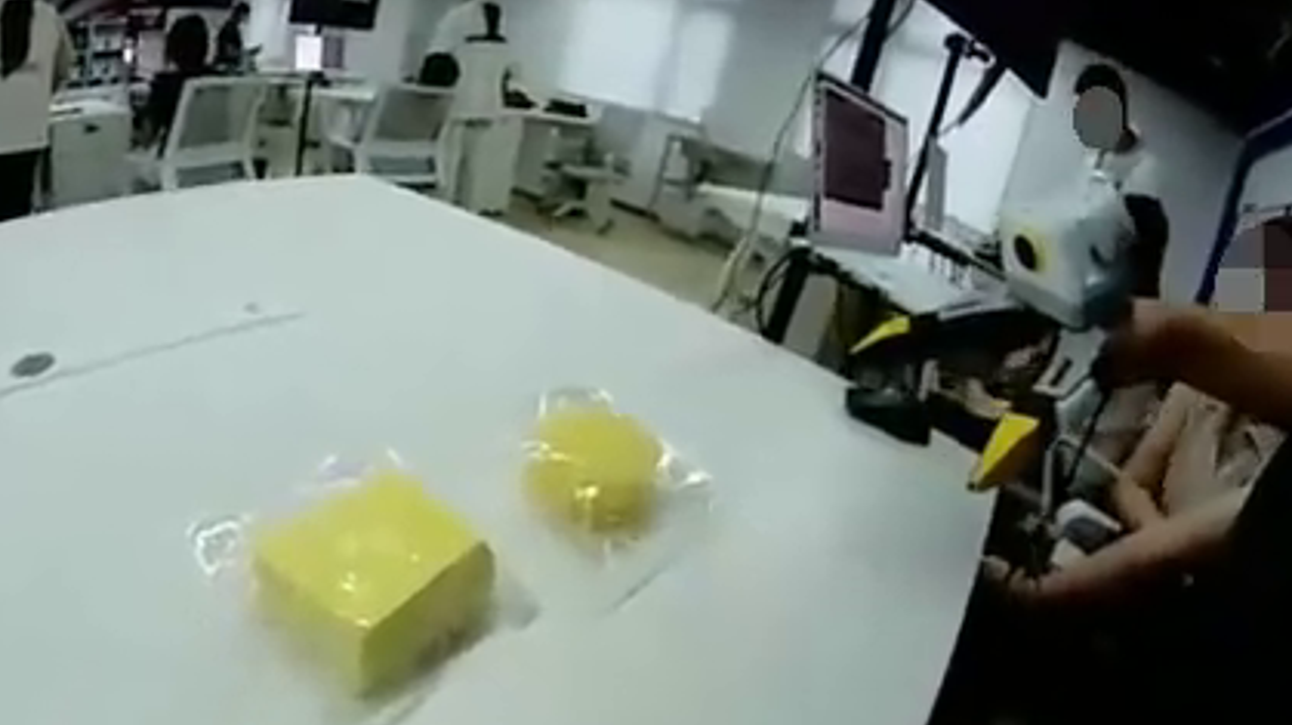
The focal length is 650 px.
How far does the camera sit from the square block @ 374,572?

Depth: 10.4 in.

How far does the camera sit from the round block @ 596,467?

Depth: 14.7 in.

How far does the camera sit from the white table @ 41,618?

Depth: 8.9 in.

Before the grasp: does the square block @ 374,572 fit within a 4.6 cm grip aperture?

No.

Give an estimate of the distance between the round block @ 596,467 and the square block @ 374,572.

Looks like 6.0 in.

